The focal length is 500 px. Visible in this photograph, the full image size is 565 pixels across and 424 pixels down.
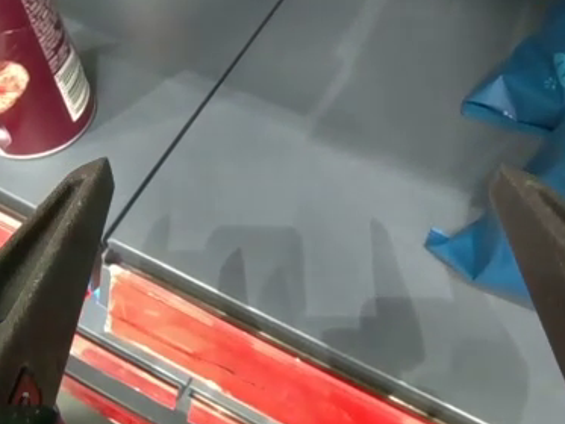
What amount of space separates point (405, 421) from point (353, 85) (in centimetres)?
19.8

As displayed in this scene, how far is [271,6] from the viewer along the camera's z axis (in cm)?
35.1

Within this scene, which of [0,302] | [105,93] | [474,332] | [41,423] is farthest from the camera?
[105,93]

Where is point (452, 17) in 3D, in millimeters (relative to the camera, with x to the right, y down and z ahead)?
(124, -143, 360)

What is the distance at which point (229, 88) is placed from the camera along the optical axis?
30.7 cm

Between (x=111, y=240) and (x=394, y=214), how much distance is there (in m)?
0.147

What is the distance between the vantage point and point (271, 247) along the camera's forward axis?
0.250m

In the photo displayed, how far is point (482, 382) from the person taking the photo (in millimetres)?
223

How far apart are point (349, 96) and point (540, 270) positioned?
0.226 meters

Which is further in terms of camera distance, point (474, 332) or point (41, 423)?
point (474, 332)

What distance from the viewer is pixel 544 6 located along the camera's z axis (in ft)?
1.187

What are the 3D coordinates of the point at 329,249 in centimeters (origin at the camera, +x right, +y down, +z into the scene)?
(2.3, 1.9, 25.3)

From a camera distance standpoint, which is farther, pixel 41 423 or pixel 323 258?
pixel 323 258

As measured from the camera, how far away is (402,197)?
273 millimetres

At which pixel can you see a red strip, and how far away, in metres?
[241, 352], 0.232 metres

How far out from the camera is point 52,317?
3.40 inches

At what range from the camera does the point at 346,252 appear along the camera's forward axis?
0.252 meters

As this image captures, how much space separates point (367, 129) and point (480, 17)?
14.8 cm
